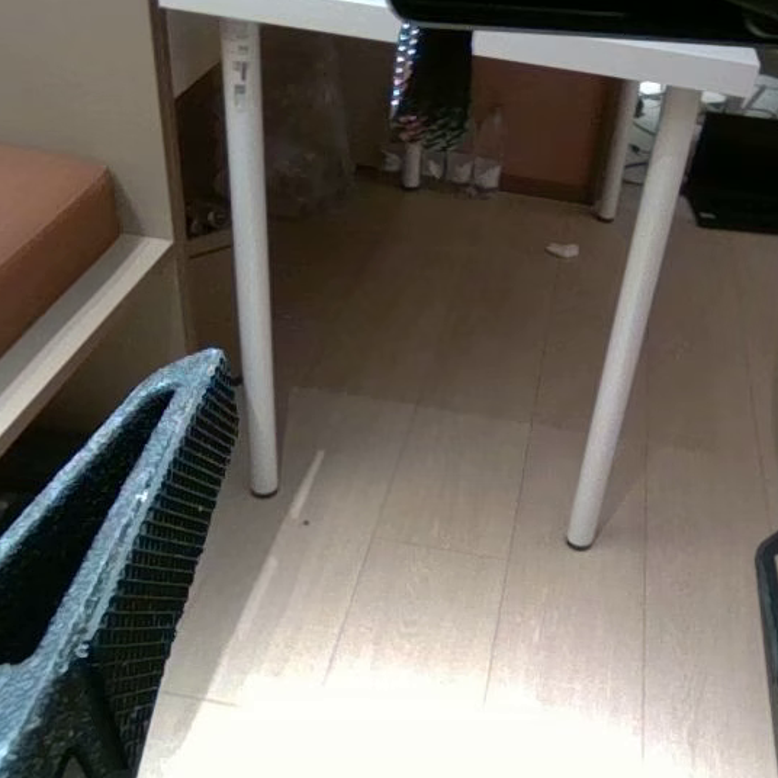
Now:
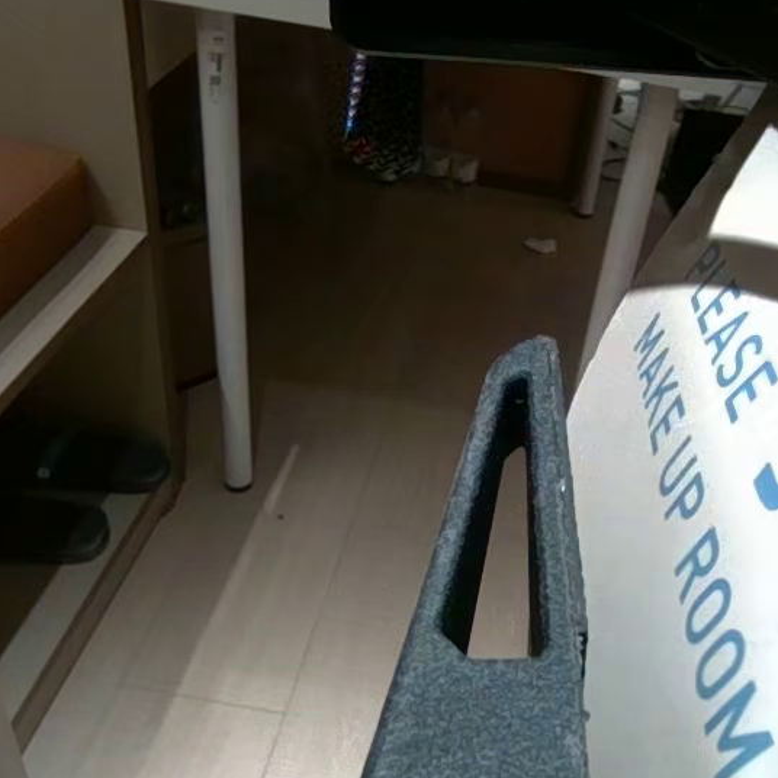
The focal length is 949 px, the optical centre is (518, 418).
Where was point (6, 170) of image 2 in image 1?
[35, 181]
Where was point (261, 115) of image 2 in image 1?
[285, 123]
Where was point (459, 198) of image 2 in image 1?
[481, 203]
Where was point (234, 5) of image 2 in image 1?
[259, 14]
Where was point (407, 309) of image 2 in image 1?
[430, 315]
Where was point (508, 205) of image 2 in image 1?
[530, 210]
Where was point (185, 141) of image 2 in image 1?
[210, 150]
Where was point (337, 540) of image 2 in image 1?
[362, 546]
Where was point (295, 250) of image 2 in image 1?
[318, 257]
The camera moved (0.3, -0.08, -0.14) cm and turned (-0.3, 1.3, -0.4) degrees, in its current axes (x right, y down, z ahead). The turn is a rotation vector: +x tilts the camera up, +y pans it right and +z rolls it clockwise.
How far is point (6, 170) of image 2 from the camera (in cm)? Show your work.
Match in image 1: (35, 181)
Lens distortion: small
Without the rotation = (35, 181) rotated by (0.3, -1.3, 0.4) degrees = (9, 169)
Shift in x = 9 - 6 = 3 px, too small to triangulate
Estimated depth ≈ 97.8 cm
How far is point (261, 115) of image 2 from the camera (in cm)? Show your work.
Match in image 1: (285, 123)
Lens distortion: small
Without the rotation = (285, 123) rotated by (0.3, -1.3, 0.4) degrees = (264, 114)
Shift in x = 264 - 261 = 3 px, too small to triangulate
Estimated depth ≈ 188.6 cm
